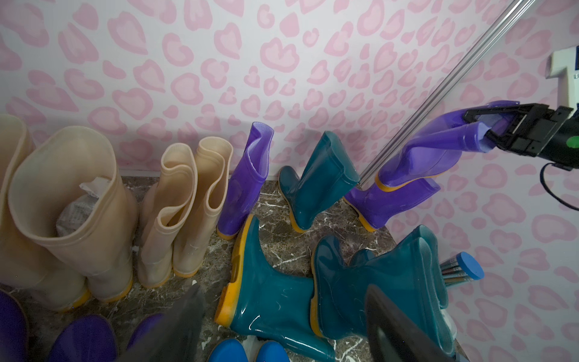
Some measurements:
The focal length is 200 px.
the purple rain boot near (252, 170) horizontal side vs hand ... Left.
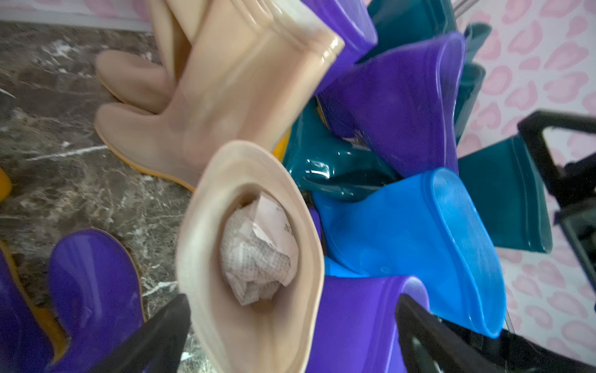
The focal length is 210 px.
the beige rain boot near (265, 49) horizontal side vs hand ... Left.
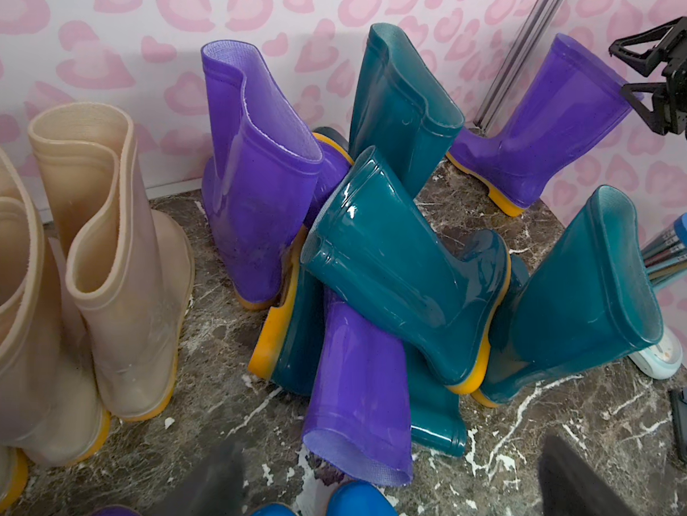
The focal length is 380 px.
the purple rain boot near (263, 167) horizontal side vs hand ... Left.
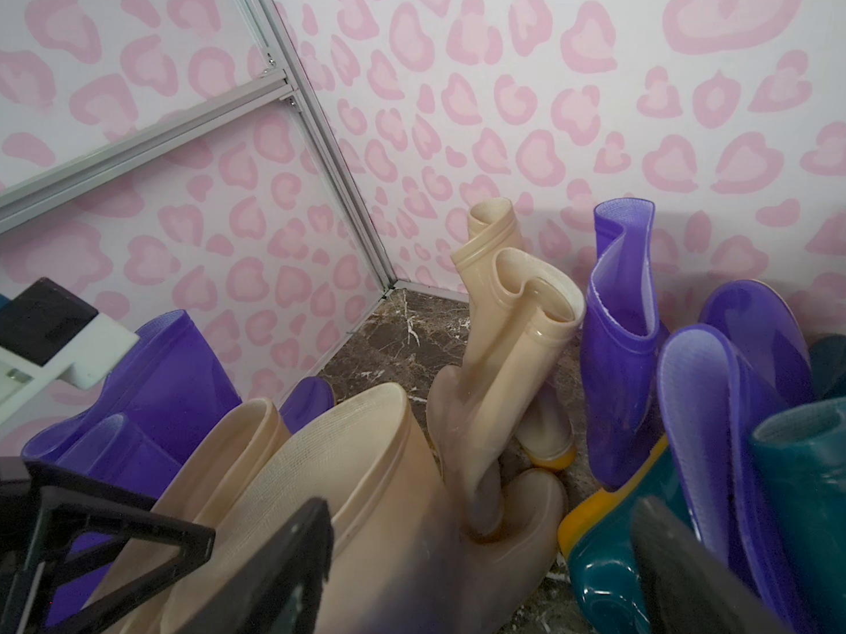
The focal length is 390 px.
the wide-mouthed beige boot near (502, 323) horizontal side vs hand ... Right.
